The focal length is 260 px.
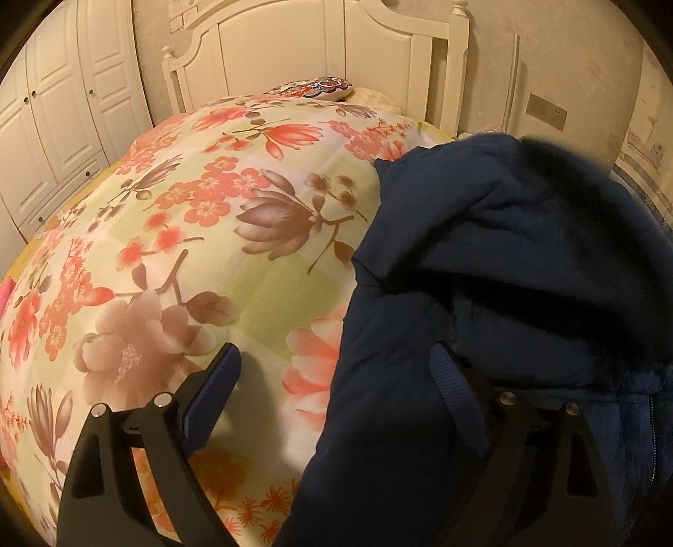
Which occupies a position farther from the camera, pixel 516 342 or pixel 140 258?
pixel 140 258

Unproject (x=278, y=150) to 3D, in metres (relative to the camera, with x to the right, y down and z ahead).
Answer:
(-0.047, -0.102, 0.189)

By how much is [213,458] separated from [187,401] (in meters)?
0.046

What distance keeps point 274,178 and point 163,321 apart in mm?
119

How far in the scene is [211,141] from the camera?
7.87 inches

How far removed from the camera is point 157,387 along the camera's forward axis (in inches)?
3.54

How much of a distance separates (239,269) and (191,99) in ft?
5.305

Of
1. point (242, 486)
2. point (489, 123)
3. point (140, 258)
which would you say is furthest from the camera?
point (489, 123)

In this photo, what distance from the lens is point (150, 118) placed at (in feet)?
4.299

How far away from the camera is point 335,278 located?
0.515ft

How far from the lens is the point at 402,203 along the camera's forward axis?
0.136 metres

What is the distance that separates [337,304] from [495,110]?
1.020 meters

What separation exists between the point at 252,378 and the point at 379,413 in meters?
0.061

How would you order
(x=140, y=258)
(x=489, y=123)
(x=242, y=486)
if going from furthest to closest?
1. (x=489, y=123)
2. (x=140, y=258)
3. (x=242, y=486)

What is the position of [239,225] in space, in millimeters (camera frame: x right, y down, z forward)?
(-57, -30, 143)

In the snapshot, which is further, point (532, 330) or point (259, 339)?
point (259, 339)

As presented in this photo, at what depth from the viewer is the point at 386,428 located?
0.292 feet

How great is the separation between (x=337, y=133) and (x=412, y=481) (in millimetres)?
266

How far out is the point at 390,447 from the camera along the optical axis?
0.274 feet

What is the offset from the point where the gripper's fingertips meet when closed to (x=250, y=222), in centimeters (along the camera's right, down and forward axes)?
(-5.0, -6.6, 1.6)

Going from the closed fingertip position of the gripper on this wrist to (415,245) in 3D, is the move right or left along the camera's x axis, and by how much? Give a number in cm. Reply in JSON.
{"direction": "right", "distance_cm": 3.7}

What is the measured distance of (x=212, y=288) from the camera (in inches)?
4.78

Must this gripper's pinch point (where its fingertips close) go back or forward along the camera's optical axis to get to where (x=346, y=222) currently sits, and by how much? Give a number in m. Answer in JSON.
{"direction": "forward", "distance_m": 0.047}

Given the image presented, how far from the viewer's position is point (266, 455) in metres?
0.098

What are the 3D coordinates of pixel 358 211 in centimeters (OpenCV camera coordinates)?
(1.7, -4.7, 18.7)

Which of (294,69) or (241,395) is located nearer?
(241,395)

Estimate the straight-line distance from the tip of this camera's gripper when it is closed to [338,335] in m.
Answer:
0.012
